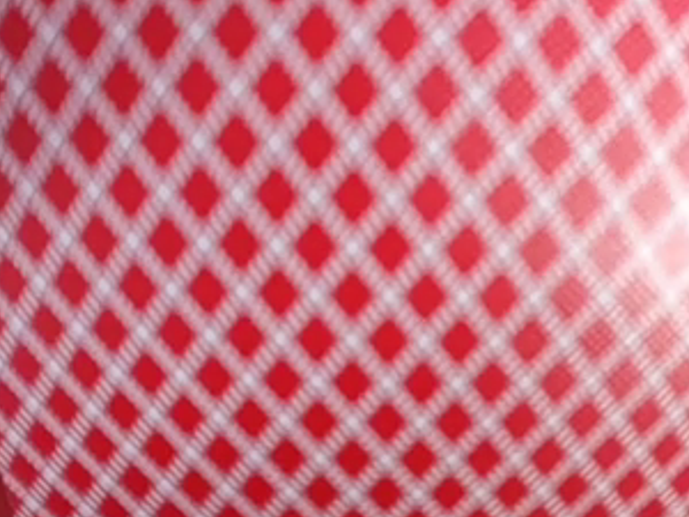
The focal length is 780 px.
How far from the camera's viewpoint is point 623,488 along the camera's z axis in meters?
0.05

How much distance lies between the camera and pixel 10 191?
4.0cm

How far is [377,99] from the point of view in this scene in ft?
0.12

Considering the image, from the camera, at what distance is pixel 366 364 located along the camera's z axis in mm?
43

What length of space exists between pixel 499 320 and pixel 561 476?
1.2 cm

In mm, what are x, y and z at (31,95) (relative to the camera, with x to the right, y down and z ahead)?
(-17, -8, 38)

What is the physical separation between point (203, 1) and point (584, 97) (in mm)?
20

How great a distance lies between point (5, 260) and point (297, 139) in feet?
0.06

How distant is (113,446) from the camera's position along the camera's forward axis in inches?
1.84

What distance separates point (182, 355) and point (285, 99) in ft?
0.05

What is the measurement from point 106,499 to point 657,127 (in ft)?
0.13

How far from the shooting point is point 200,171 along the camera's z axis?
0.129 feet

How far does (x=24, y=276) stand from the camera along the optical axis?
4.2 cm

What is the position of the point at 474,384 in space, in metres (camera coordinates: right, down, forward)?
(0.007, 0.007, 0.044)

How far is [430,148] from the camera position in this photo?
3.8 cm

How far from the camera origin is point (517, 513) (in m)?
0.05

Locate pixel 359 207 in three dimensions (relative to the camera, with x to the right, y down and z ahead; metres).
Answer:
(0.001, -0.003, 0.040)

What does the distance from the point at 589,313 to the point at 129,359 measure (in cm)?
2.6
